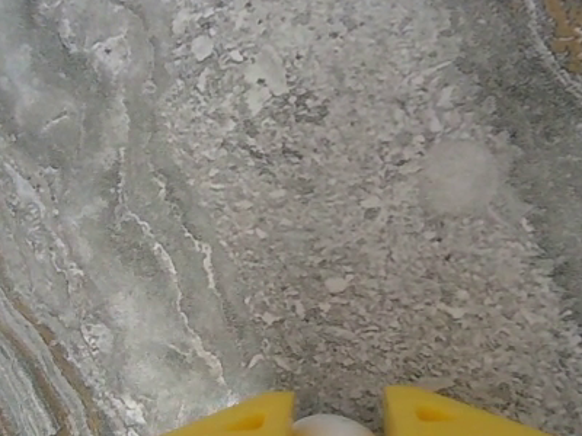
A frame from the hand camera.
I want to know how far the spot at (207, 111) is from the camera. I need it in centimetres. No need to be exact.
10 centimetres
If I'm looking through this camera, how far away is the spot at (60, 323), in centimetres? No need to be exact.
11 centimetres
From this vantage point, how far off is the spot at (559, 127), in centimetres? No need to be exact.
8 centimetres
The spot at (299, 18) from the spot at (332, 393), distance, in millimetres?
63 millimetres
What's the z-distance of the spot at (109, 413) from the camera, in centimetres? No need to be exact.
11 centimetres
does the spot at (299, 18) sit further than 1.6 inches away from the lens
yep
